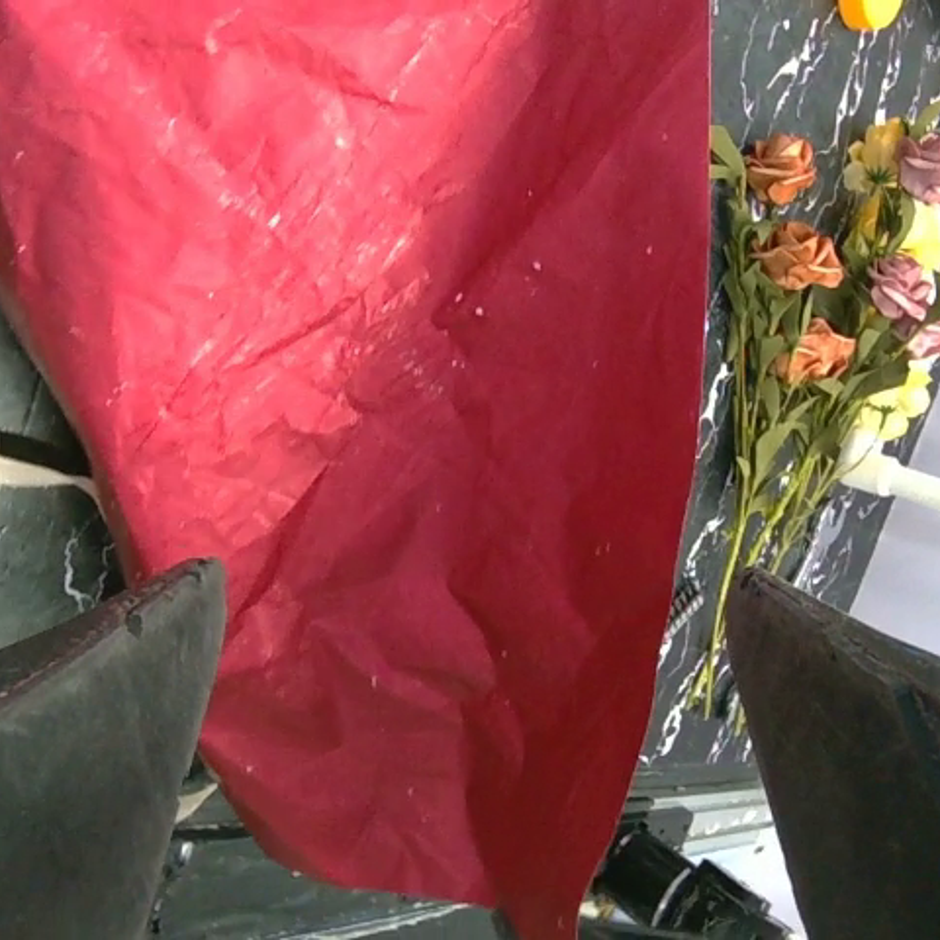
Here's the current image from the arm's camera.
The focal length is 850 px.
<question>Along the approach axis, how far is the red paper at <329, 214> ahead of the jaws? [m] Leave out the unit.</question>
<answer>0.13</answer>
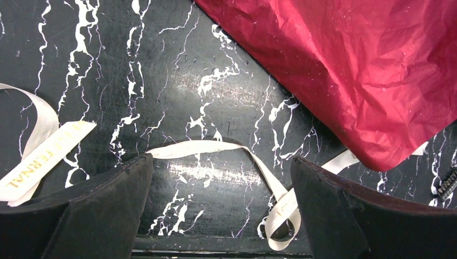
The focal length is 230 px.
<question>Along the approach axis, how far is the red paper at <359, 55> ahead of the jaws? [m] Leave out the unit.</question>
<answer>0.17</answer>
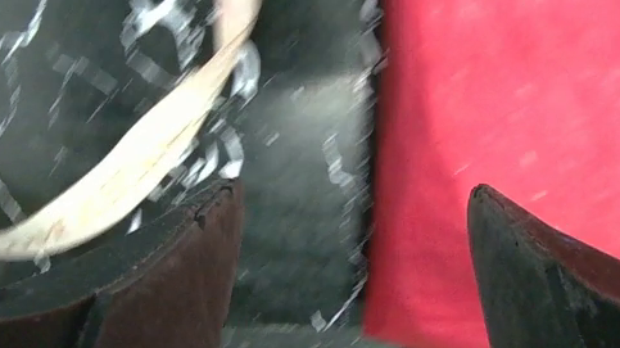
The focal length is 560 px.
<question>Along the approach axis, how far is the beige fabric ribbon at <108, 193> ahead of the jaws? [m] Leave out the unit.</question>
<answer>0.05</answer>
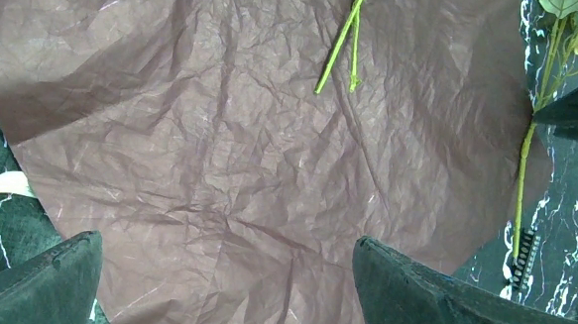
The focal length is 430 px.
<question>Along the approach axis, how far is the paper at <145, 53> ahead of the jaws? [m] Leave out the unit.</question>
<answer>0.19</answer>
